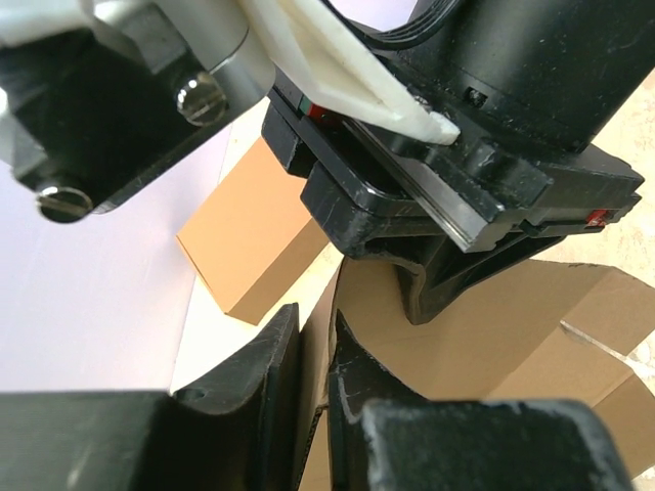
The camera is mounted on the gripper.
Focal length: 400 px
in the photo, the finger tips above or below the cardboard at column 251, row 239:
below
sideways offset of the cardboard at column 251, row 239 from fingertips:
left by 0.104 m
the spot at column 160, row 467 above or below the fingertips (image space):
below
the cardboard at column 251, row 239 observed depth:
0.549 m
